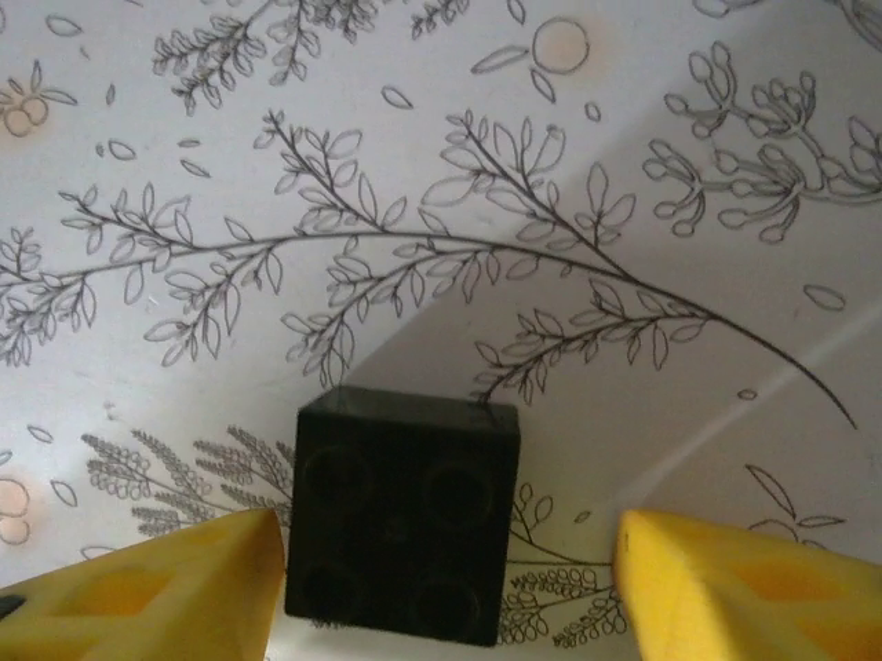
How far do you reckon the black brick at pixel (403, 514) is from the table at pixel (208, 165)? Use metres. 0.068
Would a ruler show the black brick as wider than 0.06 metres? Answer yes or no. no
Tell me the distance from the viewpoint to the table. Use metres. 0.094
